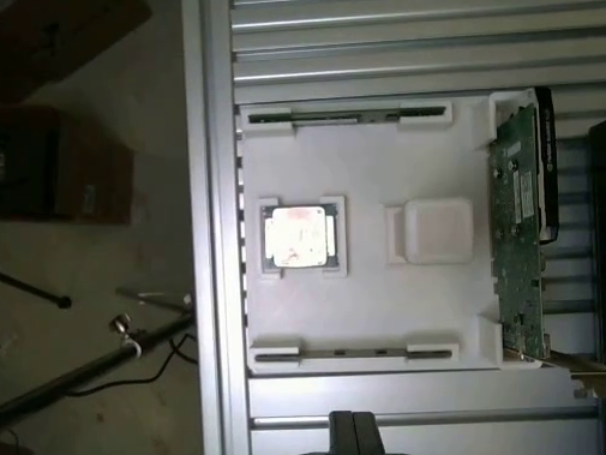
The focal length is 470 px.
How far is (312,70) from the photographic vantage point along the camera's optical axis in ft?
1.175

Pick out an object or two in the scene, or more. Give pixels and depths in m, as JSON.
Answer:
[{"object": "green card", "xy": [519, 220], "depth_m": 0.282}, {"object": "white tray", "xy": [414, 301], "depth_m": 0.335}, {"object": "ram", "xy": [354, 354], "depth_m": 0.327}, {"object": "silver chip", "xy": [299, 237], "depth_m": 0.331}]

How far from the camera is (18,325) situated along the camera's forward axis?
4.176 feet

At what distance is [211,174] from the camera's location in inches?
14.41

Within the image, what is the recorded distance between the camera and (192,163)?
14.21 inches

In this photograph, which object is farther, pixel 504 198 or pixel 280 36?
pixel 280 36

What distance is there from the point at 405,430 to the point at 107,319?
3.549 ft

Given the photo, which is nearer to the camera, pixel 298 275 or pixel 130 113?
pixel 298 275

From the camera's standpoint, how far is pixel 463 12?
35.1 centimetres

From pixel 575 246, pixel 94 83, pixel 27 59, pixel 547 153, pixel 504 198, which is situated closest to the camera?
pixel 547 153

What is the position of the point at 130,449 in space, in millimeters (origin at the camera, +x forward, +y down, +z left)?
(1223, 585, 455)

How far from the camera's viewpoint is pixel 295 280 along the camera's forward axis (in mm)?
344

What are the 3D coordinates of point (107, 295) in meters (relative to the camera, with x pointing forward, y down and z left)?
(1.248, 0.181, 0.515)

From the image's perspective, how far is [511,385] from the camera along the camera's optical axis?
33.7 centimetres

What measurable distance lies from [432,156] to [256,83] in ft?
0.466

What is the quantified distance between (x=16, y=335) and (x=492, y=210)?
52.94 inches

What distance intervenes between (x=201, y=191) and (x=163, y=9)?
110.4 centimetres

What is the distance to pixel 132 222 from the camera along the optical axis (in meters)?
1.253
